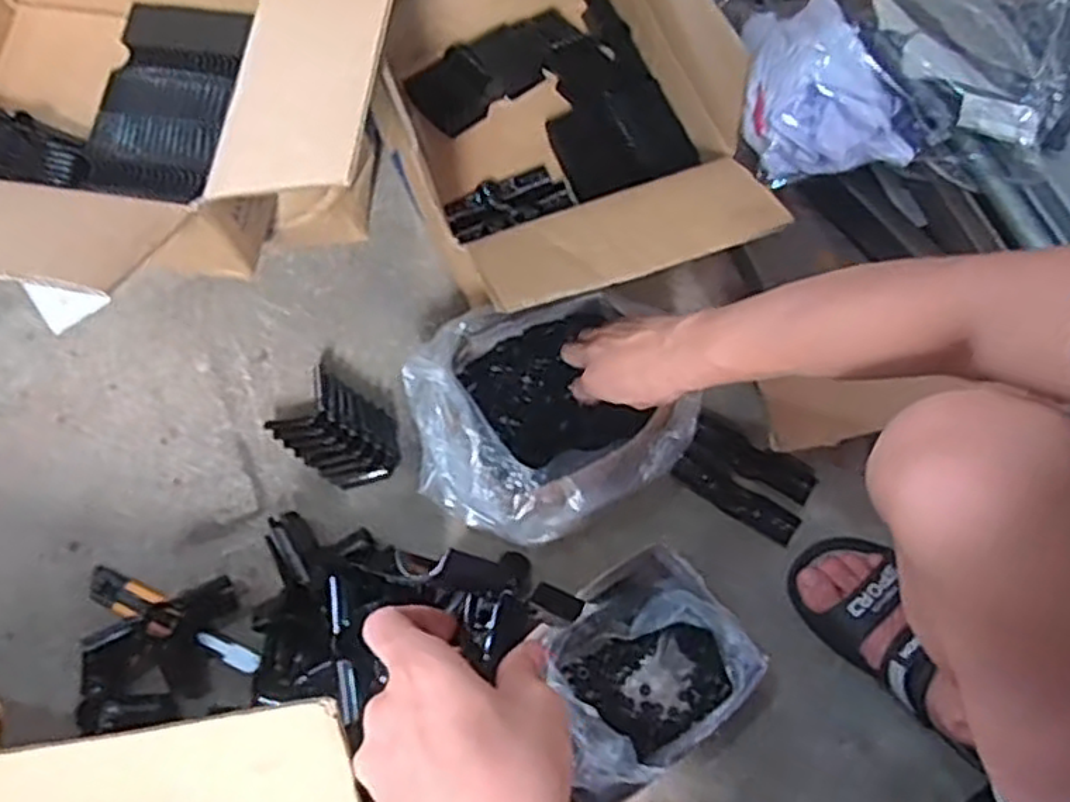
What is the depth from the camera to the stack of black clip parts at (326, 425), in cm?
85.8
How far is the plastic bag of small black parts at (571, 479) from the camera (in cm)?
80.7
